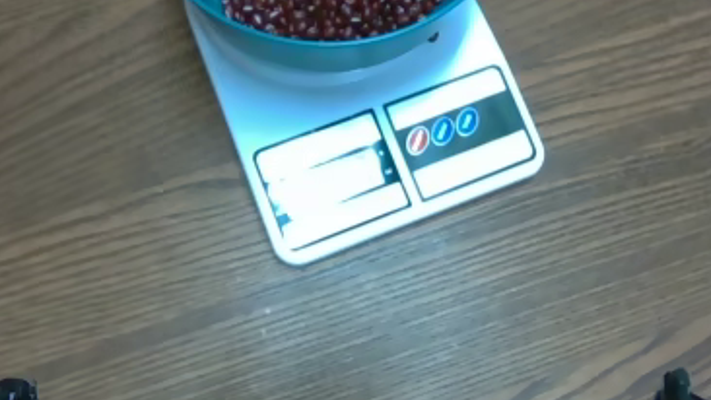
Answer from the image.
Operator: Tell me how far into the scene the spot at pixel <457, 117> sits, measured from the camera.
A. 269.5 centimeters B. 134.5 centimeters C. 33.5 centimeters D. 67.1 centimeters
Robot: C.
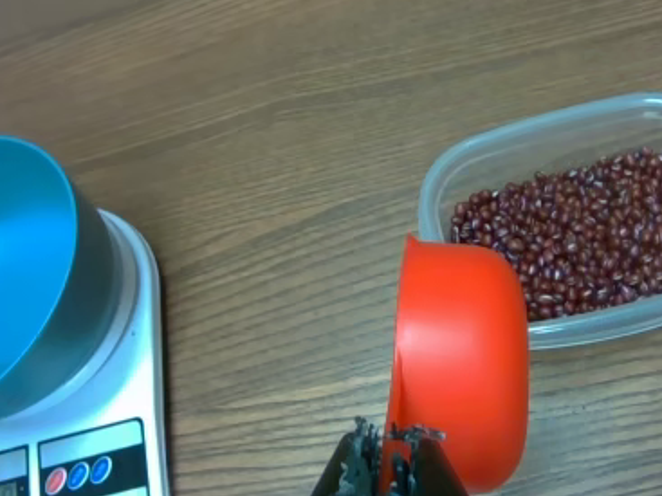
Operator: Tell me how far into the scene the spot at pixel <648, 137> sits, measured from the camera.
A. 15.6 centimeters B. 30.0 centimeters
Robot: B.
